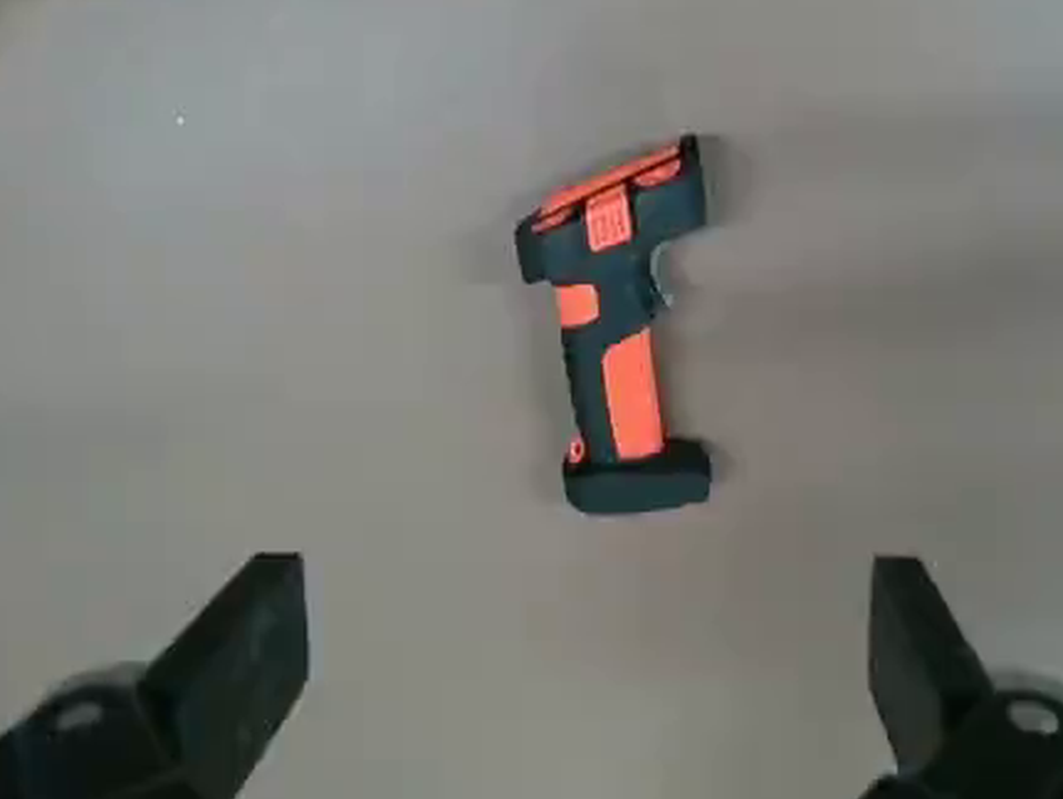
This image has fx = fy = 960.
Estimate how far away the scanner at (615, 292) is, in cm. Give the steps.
True size ≈ 18.6 cm
Endpoints: (607, 172), (631, 510)
Size in the image = √((631 - 607)² + (510 - 172)²) = 339 px
Depth = focal length · true size / size in the image = 960 · 18.6 / 339 = 52.7 cm
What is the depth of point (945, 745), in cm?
9.5
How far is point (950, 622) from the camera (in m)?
0.116
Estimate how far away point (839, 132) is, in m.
0.511
